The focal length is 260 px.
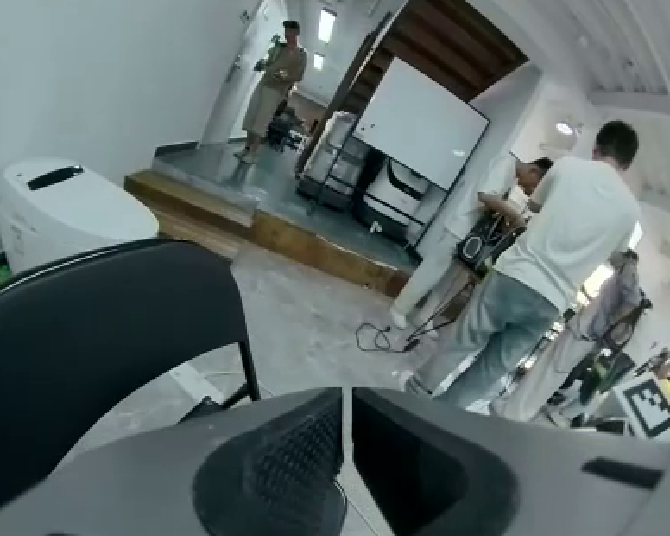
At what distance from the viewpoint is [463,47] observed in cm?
201.6

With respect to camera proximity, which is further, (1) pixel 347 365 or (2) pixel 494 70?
(2) pixel 494 70

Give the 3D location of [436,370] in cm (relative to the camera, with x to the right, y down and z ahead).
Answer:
(52.4, 54.2, 126.4)

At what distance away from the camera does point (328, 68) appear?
4.37m

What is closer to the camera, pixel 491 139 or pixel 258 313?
pixel 258 313

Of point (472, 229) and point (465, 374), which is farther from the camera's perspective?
point (472, 229)

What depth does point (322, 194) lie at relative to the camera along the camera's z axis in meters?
2.93

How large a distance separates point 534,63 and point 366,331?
2.90 metres

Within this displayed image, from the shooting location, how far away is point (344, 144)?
2466mm

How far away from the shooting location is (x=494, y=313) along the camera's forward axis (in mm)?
1063

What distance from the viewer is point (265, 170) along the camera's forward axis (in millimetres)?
3236

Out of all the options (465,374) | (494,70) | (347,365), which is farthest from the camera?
(494,70)

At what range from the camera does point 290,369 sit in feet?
4.05

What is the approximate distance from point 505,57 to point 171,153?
348.8cm

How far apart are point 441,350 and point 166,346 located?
4.155ft

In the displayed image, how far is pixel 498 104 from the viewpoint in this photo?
221.4 centimetres

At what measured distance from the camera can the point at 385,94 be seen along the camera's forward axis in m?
2.16

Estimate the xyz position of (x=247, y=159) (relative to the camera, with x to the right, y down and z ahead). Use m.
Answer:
(-1.170, -1.432, 3.228)

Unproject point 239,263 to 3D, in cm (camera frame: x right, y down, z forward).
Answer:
(-67.1, -2.8, 177.2)

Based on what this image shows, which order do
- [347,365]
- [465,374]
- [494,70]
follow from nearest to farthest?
[465,374], [347,365], [494,70]

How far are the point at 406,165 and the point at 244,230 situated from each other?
1706mm

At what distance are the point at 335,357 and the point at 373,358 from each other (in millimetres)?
283

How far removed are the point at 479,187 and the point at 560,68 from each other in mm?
1594
